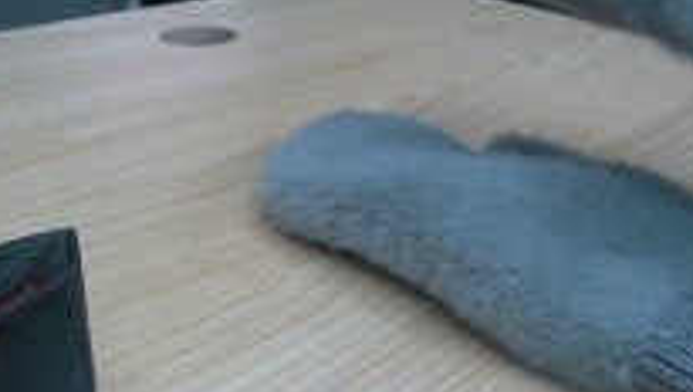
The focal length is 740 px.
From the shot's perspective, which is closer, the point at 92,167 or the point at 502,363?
the point at 502,363

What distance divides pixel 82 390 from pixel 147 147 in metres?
0.255

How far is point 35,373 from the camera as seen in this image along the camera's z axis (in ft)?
0.250

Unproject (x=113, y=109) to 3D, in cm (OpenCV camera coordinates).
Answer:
(-11.4, -4.2, 36.8)

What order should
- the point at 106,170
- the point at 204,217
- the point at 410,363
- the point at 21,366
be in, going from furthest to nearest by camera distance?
the point at 106,170
the point at 204,217
the point at 410,363
the point at 21,366

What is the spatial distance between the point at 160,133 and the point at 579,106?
0.699 ft

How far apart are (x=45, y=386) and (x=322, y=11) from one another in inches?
19.71

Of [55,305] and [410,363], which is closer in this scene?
[55,305]

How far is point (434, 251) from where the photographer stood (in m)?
0.217

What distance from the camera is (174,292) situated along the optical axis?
9.05 inches

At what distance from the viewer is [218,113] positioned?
0.368m

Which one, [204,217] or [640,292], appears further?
[204,217]

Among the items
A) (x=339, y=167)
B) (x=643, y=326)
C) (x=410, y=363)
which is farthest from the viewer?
(x=339, y=167)

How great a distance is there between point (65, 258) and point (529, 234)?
152 mm

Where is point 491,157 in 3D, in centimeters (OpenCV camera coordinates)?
(4.9, -1.3, 24.4)

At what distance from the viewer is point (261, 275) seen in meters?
0.240

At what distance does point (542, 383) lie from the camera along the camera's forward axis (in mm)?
195

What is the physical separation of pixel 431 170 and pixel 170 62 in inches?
9.98

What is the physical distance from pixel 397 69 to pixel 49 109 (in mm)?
191

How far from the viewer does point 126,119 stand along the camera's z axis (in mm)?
357

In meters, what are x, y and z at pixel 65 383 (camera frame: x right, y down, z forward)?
(-0.031, 0.021, 0.082)

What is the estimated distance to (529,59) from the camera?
461 mm

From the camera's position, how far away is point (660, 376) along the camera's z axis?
0.569 feet
